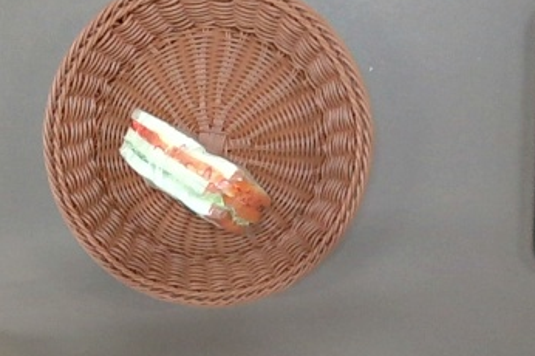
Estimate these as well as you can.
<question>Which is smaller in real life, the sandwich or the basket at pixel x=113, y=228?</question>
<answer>the sandwich</answer>
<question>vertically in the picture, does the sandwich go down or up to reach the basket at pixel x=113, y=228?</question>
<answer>down</answer>
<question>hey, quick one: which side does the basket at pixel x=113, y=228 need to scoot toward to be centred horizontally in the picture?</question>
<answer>right</answer>
